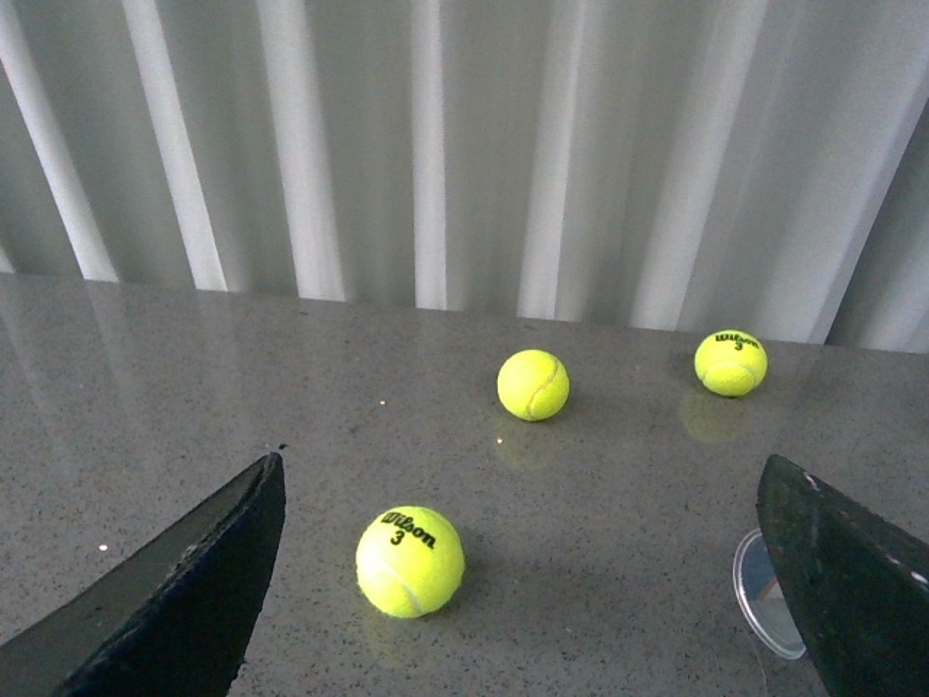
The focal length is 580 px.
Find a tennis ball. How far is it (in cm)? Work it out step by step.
Location: (408, 558)
Opposite edges: (396, 509), (422, 613)
Size in pixels = sqrt((422 - 396)^2 + (613 - 509)^2) = 107 px
Physical size: about 6.4 cm
Distance from the camera = focal length * physical size / size in pixels = 580 * 6.4 / 107 = 34.7 cm
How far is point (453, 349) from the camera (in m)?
0.67
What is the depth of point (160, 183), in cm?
71.8
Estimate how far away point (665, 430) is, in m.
0.55
